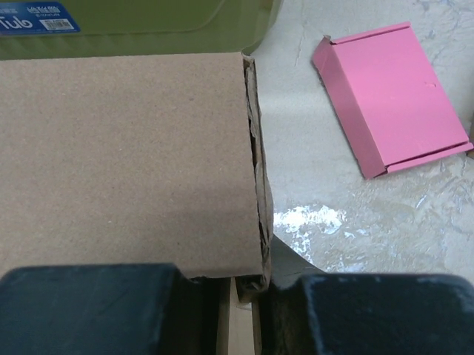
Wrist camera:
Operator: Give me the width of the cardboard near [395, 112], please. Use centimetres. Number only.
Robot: 9.1
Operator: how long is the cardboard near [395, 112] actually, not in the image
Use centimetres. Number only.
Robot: 12.9
